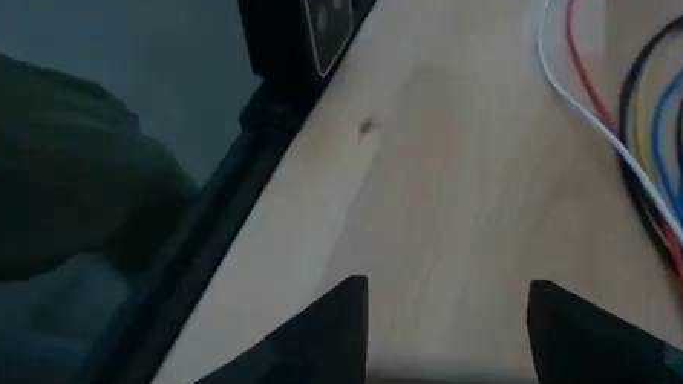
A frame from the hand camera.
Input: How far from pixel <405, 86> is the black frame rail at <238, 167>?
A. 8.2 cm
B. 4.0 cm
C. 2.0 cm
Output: A.
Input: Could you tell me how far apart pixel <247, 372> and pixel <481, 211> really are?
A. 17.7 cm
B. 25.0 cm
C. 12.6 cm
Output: C.
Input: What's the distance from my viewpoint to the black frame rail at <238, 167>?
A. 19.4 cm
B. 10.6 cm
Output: A.
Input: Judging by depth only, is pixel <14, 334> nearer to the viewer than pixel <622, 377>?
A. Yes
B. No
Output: B.
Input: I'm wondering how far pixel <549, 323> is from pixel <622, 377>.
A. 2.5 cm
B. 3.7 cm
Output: A.
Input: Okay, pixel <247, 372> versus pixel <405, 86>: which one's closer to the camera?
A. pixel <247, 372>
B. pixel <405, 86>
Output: A.
